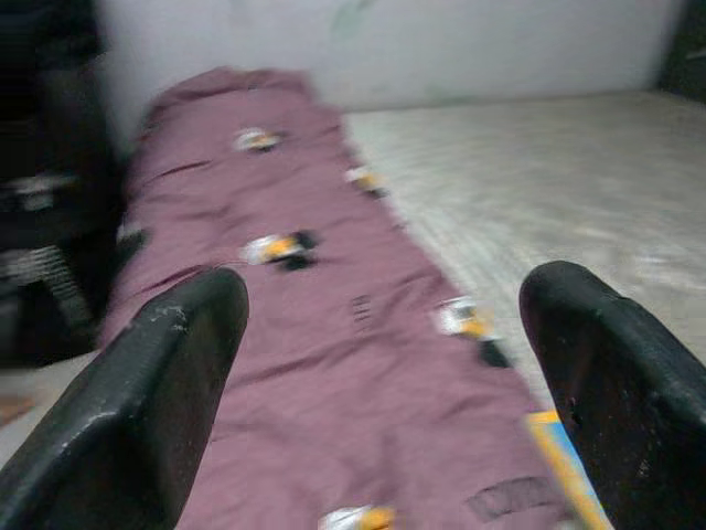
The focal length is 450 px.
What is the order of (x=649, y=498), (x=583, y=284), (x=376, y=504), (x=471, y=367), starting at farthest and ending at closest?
(x=471, y=367) > (x=376, y=504) > (x=583, y=284) > (x=649, y=498)

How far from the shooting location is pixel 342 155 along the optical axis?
40.25 inches

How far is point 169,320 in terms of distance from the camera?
71 mm

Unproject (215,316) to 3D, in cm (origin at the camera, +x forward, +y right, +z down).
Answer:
(8.3, -2.6, 0.9)

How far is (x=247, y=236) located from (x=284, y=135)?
44.2cm

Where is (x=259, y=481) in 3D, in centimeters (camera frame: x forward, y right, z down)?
(40.9, -8.7, 19.7)

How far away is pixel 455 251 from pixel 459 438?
14.49 inches

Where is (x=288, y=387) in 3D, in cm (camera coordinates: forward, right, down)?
(48.1, -7.1, 12.9)

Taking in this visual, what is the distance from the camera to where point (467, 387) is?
18.88 inches

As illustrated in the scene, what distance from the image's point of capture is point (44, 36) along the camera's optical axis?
824 mm

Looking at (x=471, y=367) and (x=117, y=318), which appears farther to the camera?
(x=117, y=318)

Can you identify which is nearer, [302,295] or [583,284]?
[583,284]

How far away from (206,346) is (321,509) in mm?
365

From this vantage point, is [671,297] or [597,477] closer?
[597,477]

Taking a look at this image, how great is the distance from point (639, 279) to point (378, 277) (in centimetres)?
41.2

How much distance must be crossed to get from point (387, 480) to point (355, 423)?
0.231 feet

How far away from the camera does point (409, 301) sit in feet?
1.979

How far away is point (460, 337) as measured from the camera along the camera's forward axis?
0.545m

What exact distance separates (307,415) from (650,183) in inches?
35.97

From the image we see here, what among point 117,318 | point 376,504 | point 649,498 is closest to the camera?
point 649,498

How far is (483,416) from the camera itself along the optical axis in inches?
17.17

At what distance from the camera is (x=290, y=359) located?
1.651 ft

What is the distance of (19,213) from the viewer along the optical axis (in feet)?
3.011
